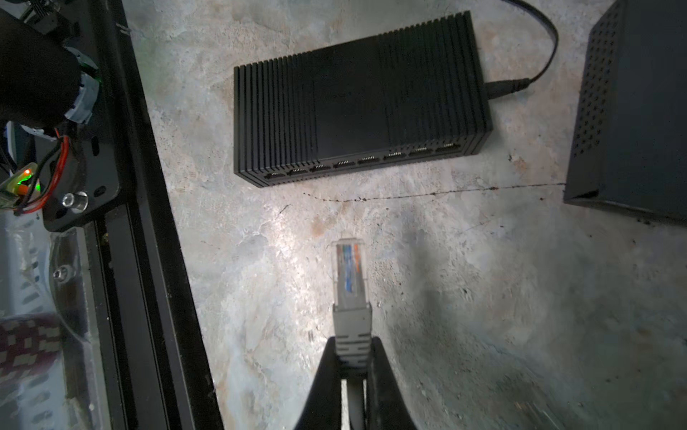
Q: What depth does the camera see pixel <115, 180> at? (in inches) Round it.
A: about 7 in
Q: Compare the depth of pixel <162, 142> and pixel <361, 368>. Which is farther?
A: pixel <162, 142>
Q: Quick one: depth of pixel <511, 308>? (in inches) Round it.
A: about 5 in
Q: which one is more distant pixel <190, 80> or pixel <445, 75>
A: pixel <190, 80>
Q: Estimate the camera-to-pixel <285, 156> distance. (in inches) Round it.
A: about 5 in
